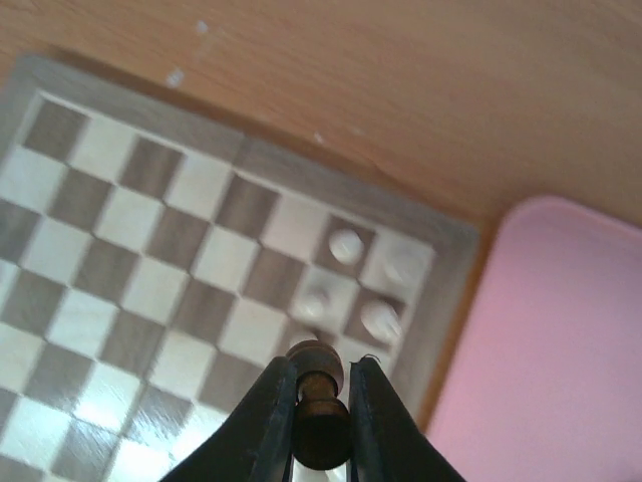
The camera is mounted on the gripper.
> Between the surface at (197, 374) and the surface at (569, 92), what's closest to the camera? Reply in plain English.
That's the surface at (197, 374).
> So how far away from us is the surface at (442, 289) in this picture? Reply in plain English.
Close to 22 cm.
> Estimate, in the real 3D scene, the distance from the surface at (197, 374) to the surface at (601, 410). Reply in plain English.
Around 24 cm.
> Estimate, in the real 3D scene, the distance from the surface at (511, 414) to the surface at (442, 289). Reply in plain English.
Around 9 cm.
